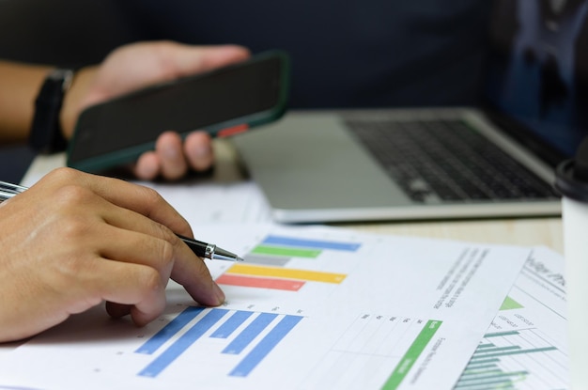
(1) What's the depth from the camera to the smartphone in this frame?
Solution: 0.811 m
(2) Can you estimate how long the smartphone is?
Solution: 0.149 m
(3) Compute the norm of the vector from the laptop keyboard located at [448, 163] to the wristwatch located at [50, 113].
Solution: 0.287 m
